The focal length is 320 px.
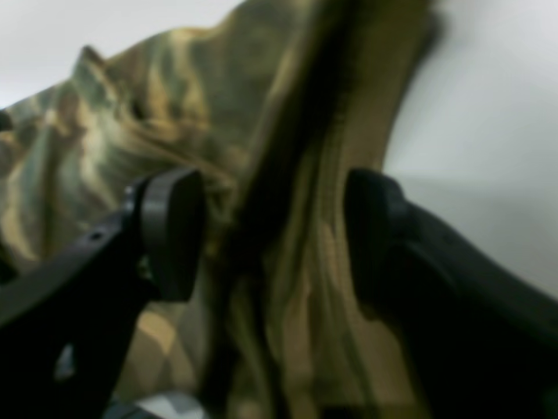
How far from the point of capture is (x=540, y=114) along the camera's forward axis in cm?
9.2

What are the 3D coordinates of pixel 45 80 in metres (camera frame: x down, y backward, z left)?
(-0.114, -0.274, 0.206)

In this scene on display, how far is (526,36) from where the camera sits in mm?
95

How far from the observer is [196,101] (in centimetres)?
13.6

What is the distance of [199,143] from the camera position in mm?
129

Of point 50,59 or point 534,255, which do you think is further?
point 50,59

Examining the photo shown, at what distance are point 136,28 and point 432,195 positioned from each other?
20.4 centimetres

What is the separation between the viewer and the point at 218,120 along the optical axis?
0.129 metres

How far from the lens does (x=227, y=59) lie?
133mm

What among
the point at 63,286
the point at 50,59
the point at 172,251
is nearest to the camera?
the point at 63,286

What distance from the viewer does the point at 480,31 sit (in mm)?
101

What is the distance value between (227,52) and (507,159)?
0.361ft

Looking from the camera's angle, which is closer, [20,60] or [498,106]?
[498,106]

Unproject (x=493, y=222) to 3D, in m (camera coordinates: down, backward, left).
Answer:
(0.004, -0.097, -0.064)

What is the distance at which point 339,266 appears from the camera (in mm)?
106

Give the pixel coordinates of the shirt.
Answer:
[130, 128]

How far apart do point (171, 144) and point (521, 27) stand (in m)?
0.126
